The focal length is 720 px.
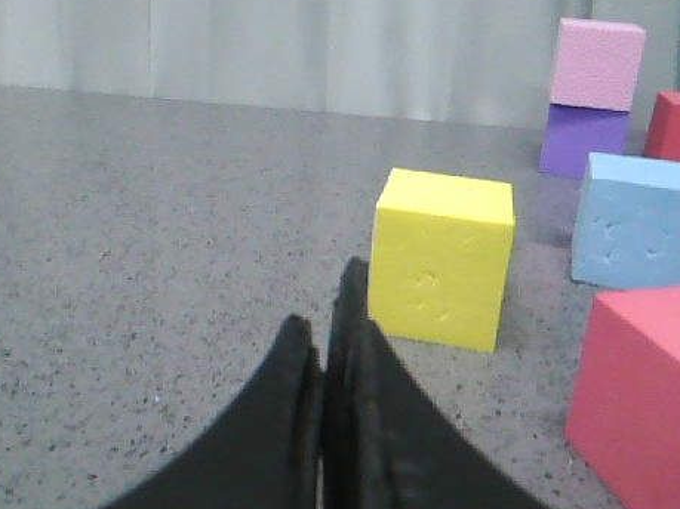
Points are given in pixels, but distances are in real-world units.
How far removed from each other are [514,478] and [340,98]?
0.557m

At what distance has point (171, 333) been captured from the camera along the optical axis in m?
0.326

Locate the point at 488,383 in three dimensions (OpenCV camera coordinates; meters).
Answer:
(0.062, 0.054, 0.308)

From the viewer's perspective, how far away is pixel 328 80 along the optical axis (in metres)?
0.748

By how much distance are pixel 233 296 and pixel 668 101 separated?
44.9 cm

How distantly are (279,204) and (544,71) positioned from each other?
38.3cm

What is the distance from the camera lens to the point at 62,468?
0.245 metres

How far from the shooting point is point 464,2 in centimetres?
70.9

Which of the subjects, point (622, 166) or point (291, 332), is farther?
point (622, 166)

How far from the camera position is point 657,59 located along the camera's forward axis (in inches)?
28.36

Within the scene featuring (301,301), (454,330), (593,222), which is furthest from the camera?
(593,222)

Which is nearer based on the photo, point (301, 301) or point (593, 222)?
point (301, 301)

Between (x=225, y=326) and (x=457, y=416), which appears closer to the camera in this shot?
(x=457, y=416)

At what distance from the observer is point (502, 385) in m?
0.309

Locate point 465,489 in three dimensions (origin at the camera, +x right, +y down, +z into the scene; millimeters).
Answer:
(12, 23, 73)

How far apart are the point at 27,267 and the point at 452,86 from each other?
1.624 feet

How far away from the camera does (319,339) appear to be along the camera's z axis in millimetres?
330

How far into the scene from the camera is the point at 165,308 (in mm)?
347

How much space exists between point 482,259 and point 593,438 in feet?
0.284

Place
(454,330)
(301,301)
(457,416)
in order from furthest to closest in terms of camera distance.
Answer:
(301,301)
(454,330)
(457,416)

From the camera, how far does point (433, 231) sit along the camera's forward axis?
0.316m

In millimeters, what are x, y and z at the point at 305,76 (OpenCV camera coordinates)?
(-36, -186, 747)

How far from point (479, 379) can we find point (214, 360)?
11.2 cm
